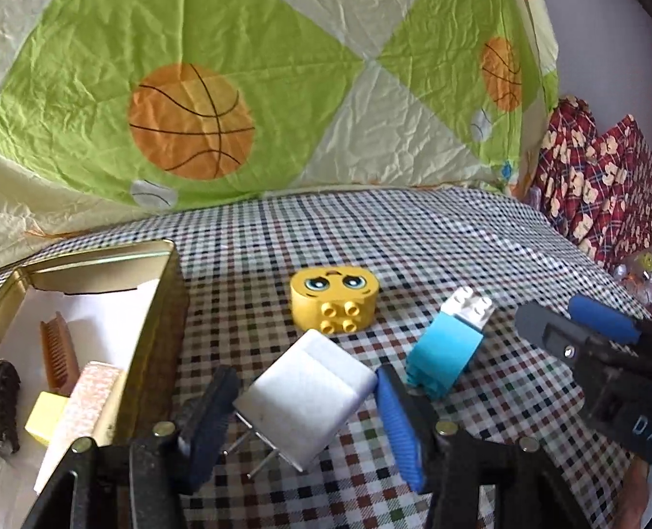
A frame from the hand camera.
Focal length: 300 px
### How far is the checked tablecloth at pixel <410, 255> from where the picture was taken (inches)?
12.1

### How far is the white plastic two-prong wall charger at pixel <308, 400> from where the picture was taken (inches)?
3.9

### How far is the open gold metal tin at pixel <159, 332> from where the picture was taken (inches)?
5.8

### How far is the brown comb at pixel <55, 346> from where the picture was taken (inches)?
5.6

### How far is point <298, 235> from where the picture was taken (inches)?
13.0

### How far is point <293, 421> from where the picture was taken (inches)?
3.7

